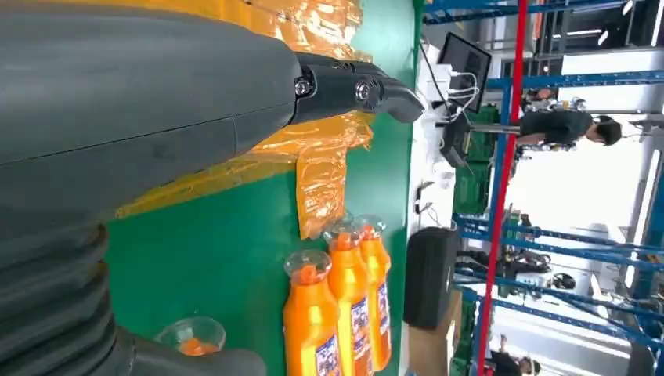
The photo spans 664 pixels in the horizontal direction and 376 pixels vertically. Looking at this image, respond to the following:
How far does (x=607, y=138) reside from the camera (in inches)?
118.51
